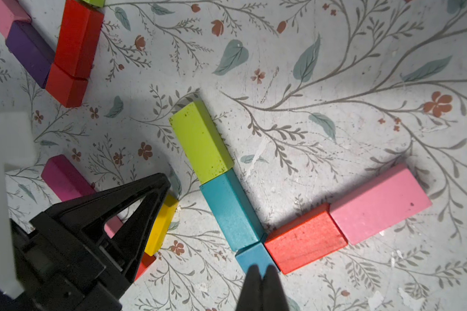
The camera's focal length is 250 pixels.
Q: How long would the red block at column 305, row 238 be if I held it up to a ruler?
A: 5.8 centimetres
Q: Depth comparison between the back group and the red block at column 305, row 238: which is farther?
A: The back group
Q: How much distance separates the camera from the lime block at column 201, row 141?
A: 20.2 centimetres
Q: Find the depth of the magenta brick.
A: 25.7 centimetres
